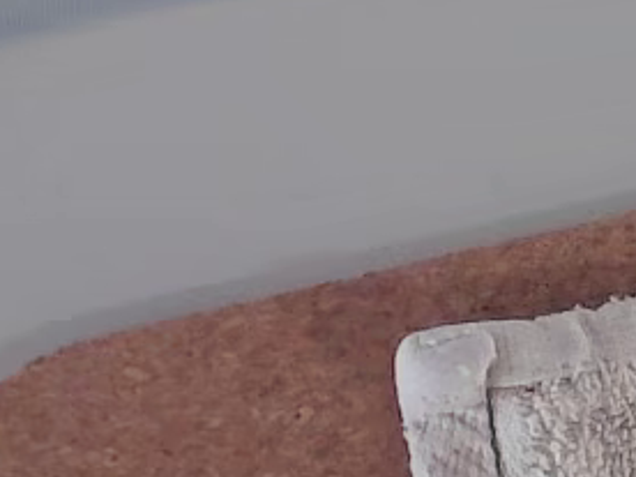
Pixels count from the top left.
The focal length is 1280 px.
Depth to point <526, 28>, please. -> 7.7 in
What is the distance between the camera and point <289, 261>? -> 7.1 in
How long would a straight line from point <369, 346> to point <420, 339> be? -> 0.3 in
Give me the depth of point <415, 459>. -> 6.9 in
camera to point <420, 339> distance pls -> 6.9 in
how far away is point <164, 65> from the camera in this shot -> 7.3 in
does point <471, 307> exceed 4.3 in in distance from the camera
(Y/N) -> Y
